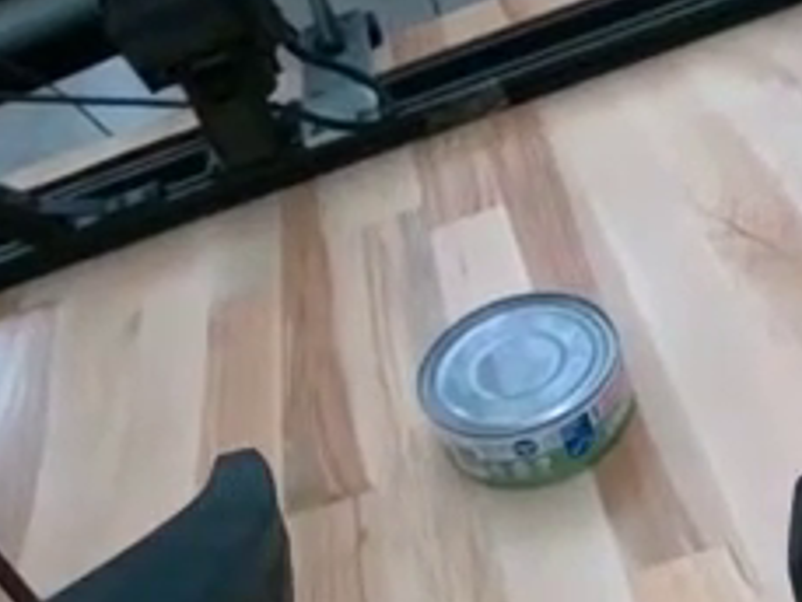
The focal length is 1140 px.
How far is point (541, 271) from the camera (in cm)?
56.9
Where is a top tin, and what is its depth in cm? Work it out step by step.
Position in the image: (520, 365)
Endpoints: (422, 365), (618, 365)
Span in the image = 618 - 422 = 196 px
Real span ≈ 8.5 cm
Distance = focal length * real span / span in the image = 1140 * 8.5 / 196 = 49.4 cm
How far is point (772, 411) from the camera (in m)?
0.448
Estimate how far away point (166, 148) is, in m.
0.786
